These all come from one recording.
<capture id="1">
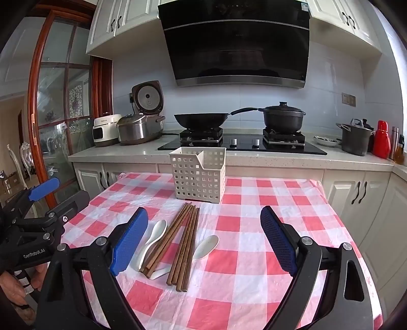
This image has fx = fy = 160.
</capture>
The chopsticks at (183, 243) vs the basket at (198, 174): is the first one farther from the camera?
No.
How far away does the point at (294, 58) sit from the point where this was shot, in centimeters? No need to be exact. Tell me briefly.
Close to 69 centimetres.
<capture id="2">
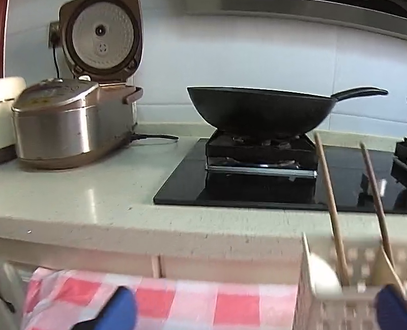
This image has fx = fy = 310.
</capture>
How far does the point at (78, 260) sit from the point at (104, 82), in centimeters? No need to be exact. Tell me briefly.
Just about 60 centimetres.
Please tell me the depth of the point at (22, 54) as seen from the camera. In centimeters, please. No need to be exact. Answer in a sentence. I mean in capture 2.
The camera is 98 centimetres from the point at (22, 54).
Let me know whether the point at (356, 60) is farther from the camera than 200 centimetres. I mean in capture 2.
No.
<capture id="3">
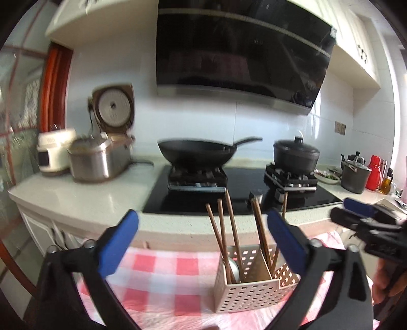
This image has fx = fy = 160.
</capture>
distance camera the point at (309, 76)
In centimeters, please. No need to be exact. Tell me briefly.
61 centimetres, roughly.
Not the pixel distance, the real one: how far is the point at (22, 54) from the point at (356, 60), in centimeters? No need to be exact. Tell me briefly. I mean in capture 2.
Best guess: 115 centimetres.
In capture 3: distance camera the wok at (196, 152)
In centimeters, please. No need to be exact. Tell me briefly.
49 centimetres from the camera.
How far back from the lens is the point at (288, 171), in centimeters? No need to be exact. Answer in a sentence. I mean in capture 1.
The camera is 56 centimetres from the point at (288, 171).
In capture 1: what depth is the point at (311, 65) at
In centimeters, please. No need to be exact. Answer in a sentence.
That's 81 centimetres.
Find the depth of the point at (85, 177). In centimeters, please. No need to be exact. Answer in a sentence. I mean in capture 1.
It's 86 centimetres away.
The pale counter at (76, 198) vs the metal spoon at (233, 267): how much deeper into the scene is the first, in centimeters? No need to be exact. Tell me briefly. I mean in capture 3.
19 centimetres more distance.
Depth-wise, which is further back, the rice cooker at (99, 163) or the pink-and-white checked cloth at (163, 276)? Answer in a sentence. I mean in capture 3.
The rice cooker is farther.
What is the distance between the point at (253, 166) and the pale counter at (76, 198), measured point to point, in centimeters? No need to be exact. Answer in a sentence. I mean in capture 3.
I get 90 centimetres.
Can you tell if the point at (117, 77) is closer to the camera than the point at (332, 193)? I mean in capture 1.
No.
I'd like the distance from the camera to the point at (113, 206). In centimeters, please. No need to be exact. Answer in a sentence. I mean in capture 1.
The depth is 44 centimetres.
